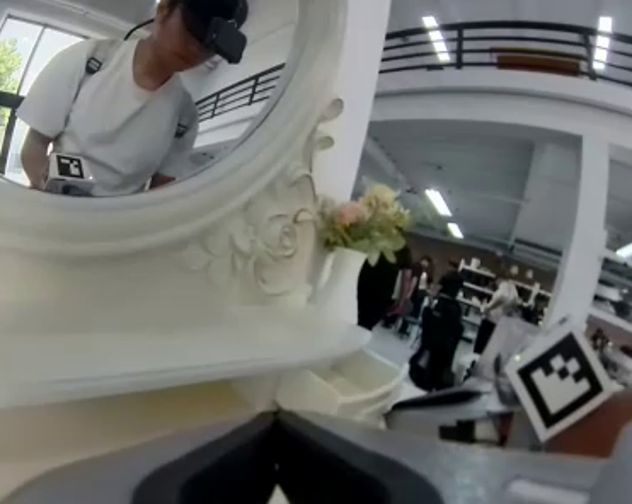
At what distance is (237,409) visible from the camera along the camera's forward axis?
0.229 metres

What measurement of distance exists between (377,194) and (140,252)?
0.366m

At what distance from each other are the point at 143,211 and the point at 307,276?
275 mm

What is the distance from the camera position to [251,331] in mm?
249

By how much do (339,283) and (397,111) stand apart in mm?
2539

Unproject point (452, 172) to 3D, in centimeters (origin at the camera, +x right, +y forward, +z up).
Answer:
(196.0, 359.1, 114.8)

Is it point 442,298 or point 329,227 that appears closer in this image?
point 329,227

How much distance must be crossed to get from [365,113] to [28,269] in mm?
581

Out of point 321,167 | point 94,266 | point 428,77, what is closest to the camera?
point 94,266

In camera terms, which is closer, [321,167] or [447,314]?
[321,167]

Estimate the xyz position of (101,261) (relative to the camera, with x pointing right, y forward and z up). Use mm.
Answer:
(-179, 171, -3)

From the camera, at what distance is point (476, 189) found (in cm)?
380.0

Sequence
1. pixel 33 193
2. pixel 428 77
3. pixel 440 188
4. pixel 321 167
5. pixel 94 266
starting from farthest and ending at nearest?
pixel 440 188 → pixel 428 77 → pixel 321 167 → pixel 94 266 → pixel 33 193

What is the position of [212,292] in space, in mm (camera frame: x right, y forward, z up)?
(-119, 277, -45)

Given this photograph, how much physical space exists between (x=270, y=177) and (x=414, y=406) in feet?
0.953

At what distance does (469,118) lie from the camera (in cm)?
204.7

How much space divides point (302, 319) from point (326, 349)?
0.311 ft

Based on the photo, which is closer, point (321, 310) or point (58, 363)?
point (58, 363)

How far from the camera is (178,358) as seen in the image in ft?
0.503

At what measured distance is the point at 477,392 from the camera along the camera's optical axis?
0.213m

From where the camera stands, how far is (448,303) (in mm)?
2247

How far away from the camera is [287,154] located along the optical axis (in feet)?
1.012

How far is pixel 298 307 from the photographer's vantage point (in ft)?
1.346
